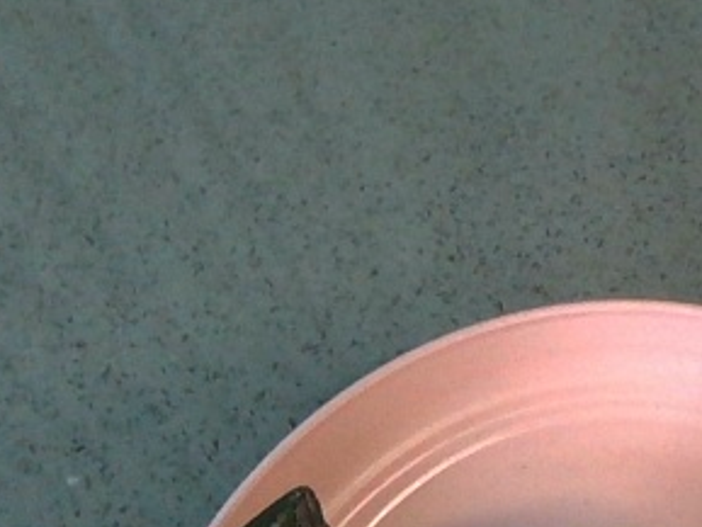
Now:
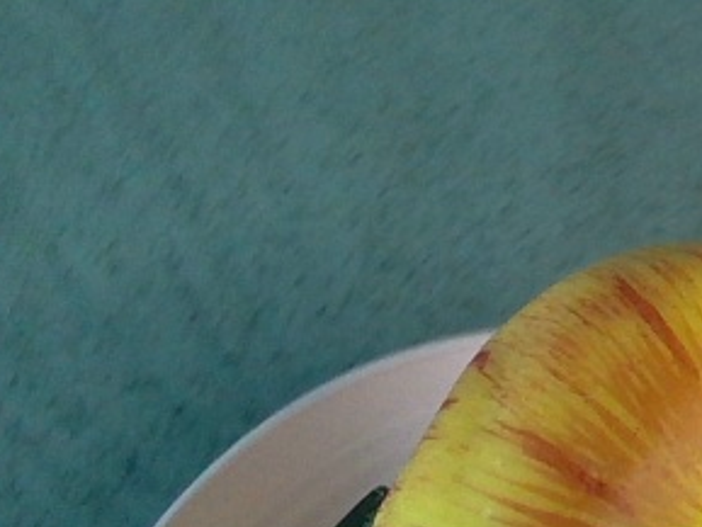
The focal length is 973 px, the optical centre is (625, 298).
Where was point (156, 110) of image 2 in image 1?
[238, 121]
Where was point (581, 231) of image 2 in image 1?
[648, 217]
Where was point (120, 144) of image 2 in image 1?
[205, 153]
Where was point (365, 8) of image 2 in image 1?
[434, 20]
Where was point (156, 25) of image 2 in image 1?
[238, 45]
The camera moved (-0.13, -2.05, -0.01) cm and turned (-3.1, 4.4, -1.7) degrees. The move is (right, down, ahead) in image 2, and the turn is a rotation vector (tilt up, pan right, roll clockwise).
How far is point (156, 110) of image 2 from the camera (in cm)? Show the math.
In image 1: (238, 121)
Lens distortion: small
With the camera's turn undone = (238, 121) rotated by (3.1, -4.4, 1.7) degrees = (150, 46)
Parallax in y = 46 − 110 = -64 px
Pixels from centre = 46 − 298 = -252 px
Depth = (focal length × move down − pixels from centre × move ahead) / parallax = (973 × (-2.05) − (-252) × (-0.01)) / (-64) = (-1994.65 − 2.52) / (-64) = -1997.17 / (-64) = 31.2 cm
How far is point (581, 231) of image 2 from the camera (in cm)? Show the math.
In image 1: (648, 217)
Lens distortion: small
With the camera's turn undone = (648, 217) rotated by (3.1, -4.4, 1.7) degrees = (576, 163)
Parallax in y = 163 − 231 = -68 px
Pixels from centre = 163 − 298 = -135 px
Depth = (focal length × move down − pixels from centre × move ahead) / parallax = (973 × (-2.05) − (-135) × (-0.01)) / (-68) = (-1994.65 − 1.35) / (-68) = -1996 / (-68) = 29.4 cm
